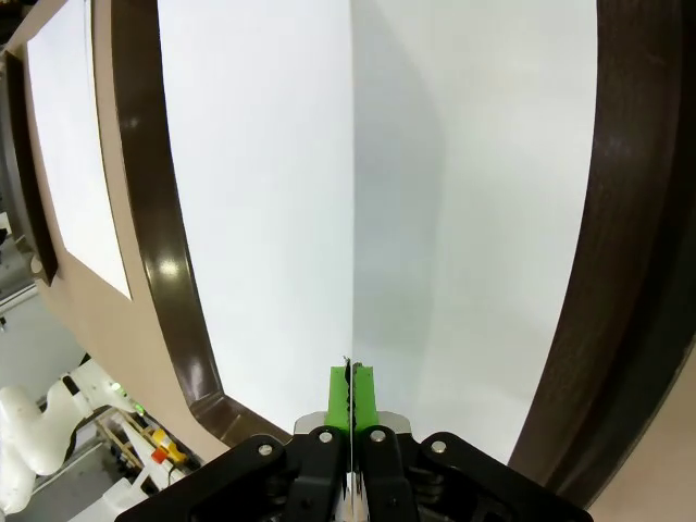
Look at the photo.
1. depth of point (661, 172)
No need to be exact.
4 in
2. Which is farther from the spot the photo was taken from, point (137, 53) or point (137, 448)?
point (137, 448)
3. Quick sanity check: point (575, 245) more than 2 in out from the camera? Answer yes or no.
yes
4. Which is the more faraway one, point (187, 286) or point (119, 44)?
point (187, 286)
